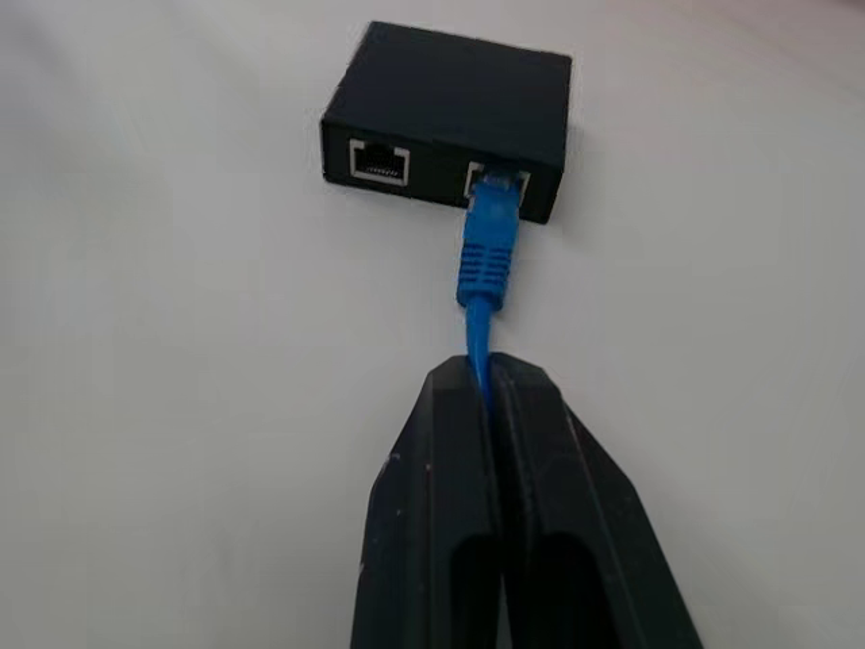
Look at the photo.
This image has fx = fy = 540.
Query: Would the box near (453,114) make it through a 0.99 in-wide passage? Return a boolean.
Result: False
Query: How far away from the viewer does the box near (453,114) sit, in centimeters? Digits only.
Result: 12.7
